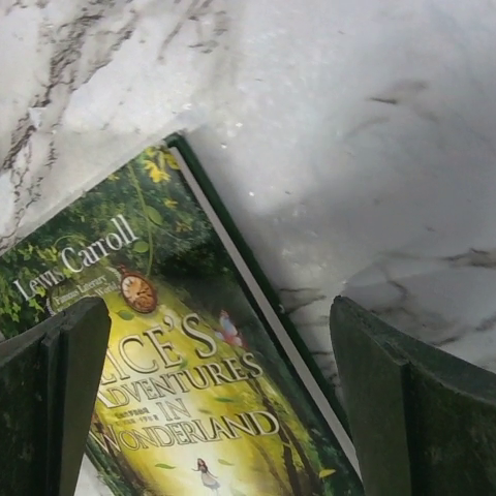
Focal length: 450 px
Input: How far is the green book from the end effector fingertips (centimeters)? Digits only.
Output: 5.8
